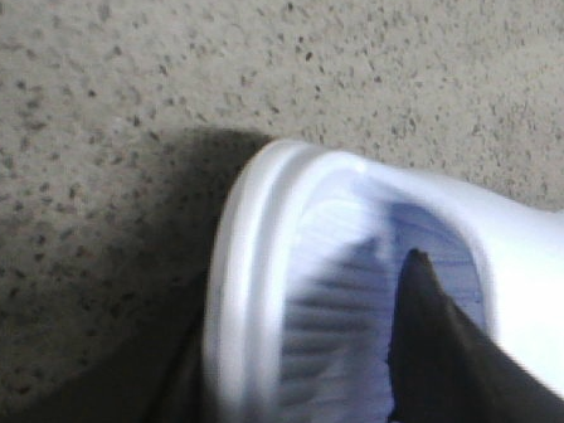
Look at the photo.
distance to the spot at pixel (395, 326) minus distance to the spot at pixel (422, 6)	-63 millimeters
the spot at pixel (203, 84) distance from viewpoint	136 millimeters
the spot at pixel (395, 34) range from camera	178 millimeters
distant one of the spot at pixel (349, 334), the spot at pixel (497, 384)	The spot at pixel (349, 334)
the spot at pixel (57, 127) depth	116 millimeters
